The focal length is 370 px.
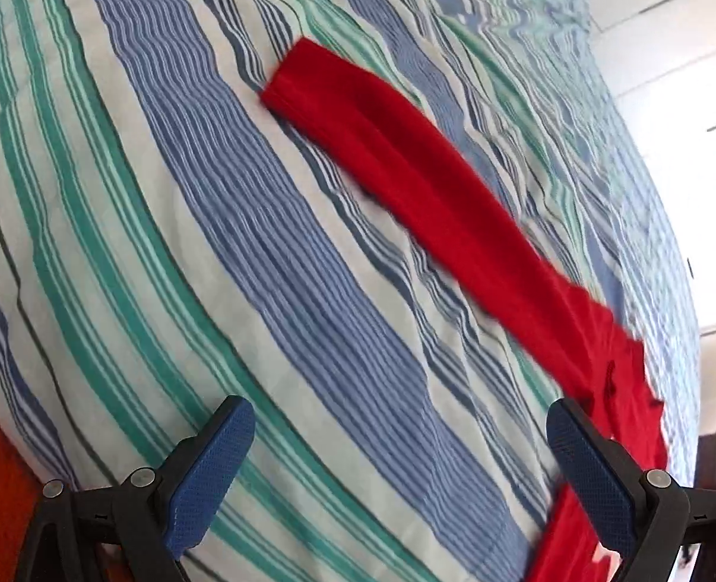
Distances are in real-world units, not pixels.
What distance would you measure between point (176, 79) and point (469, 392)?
208 millimetres

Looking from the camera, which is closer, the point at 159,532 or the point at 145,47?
the point at 159,532

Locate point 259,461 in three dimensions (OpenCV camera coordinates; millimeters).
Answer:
(-34, 56, 110)

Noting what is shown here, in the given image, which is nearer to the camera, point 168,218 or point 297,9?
point 168,218

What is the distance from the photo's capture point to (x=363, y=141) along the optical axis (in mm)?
182

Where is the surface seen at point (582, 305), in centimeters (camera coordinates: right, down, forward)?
(20.5, 1.3, 29.0)

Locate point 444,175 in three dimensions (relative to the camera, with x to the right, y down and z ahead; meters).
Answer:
(0.050, -0.069, 0.205)

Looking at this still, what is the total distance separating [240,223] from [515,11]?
0.585 m

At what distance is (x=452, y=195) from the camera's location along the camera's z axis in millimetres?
208

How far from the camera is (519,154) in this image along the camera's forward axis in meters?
0.302

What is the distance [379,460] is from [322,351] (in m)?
0.050

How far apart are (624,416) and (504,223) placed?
28.7 cm

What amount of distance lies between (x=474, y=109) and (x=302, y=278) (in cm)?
23.5

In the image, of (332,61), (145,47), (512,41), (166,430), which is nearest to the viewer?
(166,430)

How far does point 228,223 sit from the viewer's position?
12.7 cm

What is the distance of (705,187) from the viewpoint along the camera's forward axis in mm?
1342

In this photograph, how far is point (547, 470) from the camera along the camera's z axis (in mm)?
206

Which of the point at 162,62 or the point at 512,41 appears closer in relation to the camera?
the point at 162,62

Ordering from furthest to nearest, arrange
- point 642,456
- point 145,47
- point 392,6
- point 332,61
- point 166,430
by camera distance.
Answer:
point 642,456 > point 392,6 > point 332,61 > point 145,47 > point 166,430

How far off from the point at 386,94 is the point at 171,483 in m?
0.208

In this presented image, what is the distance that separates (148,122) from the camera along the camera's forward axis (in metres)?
0.115

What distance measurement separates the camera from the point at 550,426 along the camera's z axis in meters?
0.099

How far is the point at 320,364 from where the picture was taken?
0.439 ft
